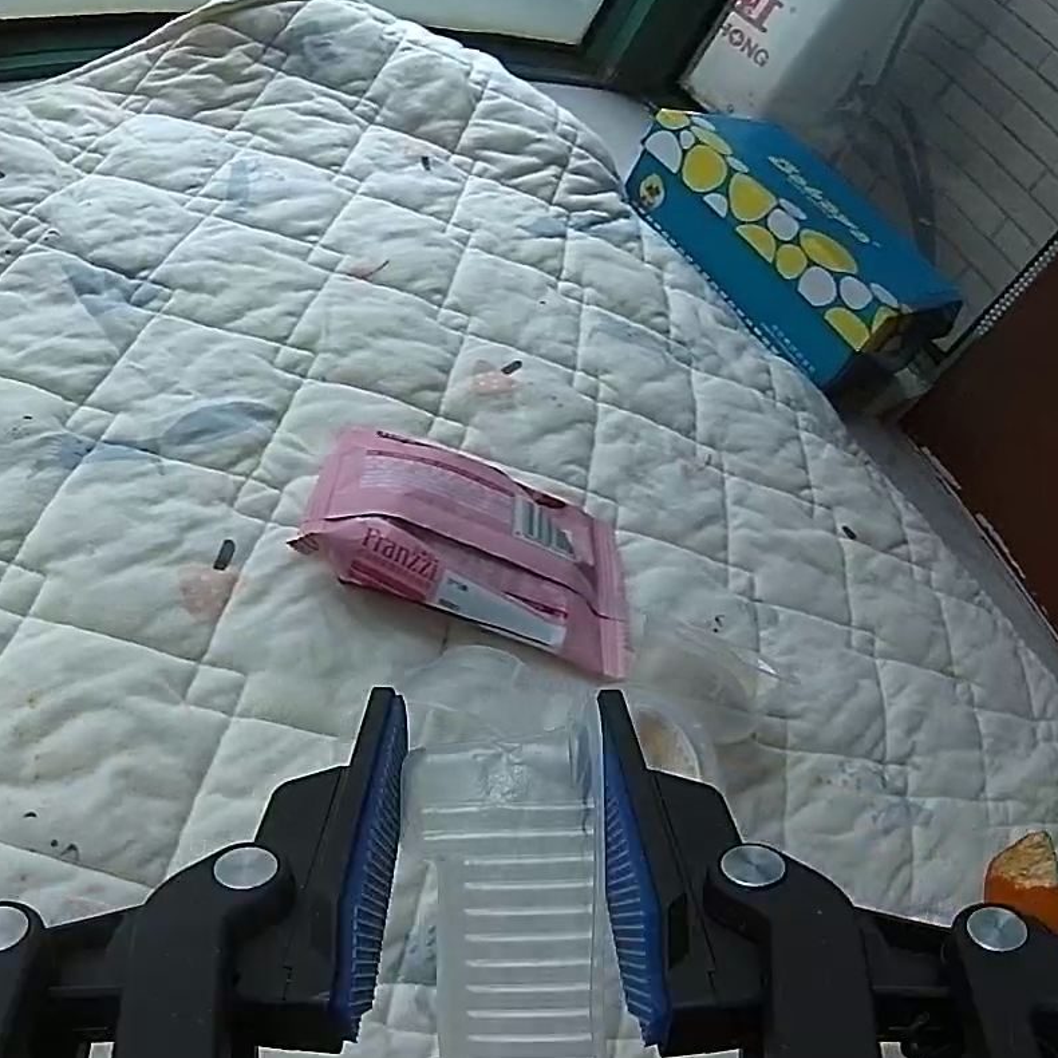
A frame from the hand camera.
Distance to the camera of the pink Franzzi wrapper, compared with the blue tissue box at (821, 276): closer.
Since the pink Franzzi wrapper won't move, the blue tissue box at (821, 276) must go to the left in the image to meet it.
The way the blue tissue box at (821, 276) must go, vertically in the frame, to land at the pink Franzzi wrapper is down.
